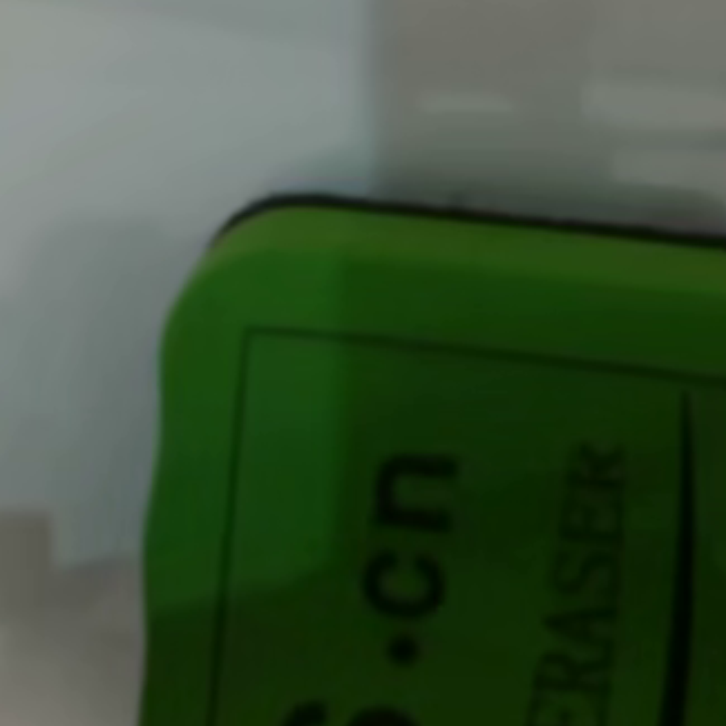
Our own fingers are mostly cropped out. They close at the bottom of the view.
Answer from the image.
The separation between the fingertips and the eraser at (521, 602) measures 0.7 in.
